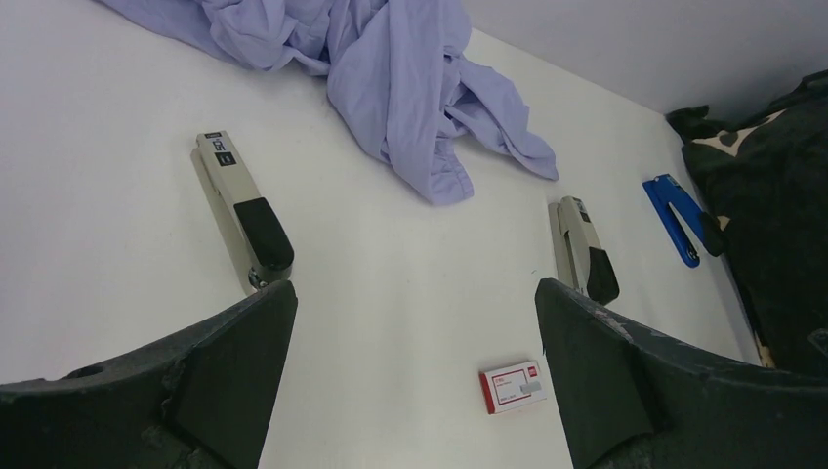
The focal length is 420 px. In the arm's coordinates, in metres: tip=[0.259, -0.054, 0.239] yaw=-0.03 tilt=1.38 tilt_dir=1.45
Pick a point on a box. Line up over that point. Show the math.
Box: at (513, 388)
Going straight down, the gripper lands at: (296, 380)
Error right in the picture ≈ 0.210 m
Error up in the picture ≈ 0.003 m
Picture right, in the arm's axes = (cos(yaw), sin(yaw)) = (cos(-0.03), sin(-0.03)) = (1.000, -0.030)
Picture up, in the arm's axes = (-sin(yaw), cos(yaw)) = (0.030, 1.000)
Move = error right × picture right + error up × picture up = 0.210 × (1.000, -0.030) + 0.003 × (0.030, 1.000) = (0.210, -0.003) m
Target = tip + move = (0.259, -0.054) + (0.210, -0.003) = (0.469, -0.057) m
Distance to move = √(0.210² + (-0.003)²) = 0.210 m
Lined up before the move (within 0.02 m)? 0.210 ≥ 0.02, so no
